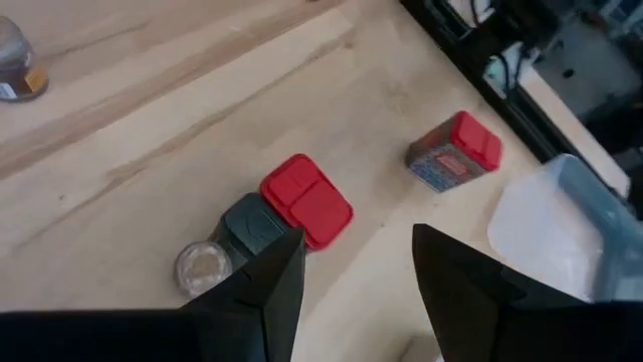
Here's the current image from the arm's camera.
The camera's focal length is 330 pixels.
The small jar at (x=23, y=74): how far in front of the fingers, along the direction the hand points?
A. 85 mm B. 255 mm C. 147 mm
C
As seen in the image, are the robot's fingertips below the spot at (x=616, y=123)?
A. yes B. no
A
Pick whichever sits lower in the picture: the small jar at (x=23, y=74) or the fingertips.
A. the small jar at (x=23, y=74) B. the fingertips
B
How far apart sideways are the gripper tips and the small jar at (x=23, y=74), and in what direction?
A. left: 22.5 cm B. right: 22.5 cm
A
